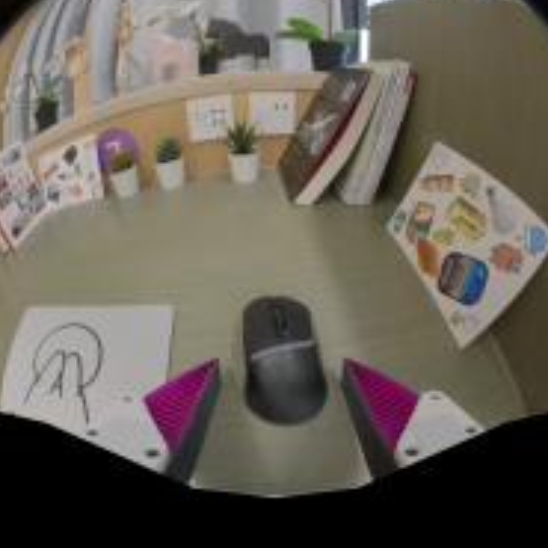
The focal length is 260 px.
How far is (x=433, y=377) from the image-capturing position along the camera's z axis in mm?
181

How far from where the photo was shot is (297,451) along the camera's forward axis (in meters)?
0.15

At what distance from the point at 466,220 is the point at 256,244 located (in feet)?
0.82

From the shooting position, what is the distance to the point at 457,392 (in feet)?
0.54

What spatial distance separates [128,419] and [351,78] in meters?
0.44

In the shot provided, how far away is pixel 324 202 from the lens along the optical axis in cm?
39.3

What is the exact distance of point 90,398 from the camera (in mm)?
165

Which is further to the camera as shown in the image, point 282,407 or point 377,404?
point 282,407

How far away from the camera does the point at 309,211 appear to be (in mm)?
373

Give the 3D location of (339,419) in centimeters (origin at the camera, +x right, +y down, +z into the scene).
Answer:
(4.8, 10.9, 16.7)

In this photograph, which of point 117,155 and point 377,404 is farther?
point 117,155

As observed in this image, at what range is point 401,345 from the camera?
0.21m

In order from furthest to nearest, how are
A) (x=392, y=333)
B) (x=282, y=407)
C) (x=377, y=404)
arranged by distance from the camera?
1. (x=392, y=333)
2. (x=282, y=407)
3. (x=377, y=404)

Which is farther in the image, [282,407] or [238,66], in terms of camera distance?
[238,66]

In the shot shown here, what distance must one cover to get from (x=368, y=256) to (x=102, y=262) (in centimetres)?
35.2

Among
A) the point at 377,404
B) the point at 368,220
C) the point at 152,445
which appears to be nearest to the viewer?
the point at 152,445

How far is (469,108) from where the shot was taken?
0.17 metres

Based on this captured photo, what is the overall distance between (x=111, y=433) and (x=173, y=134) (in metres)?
0.51

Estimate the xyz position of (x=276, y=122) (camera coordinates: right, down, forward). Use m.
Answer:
(0.005, -0.287, 0.435)

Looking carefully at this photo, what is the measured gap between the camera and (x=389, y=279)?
27.0 cm

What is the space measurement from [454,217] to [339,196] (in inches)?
8.41

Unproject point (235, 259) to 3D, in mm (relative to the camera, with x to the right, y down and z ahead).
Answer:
(-45, -17, 300)

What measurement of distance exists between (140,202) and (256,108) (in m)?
0.28
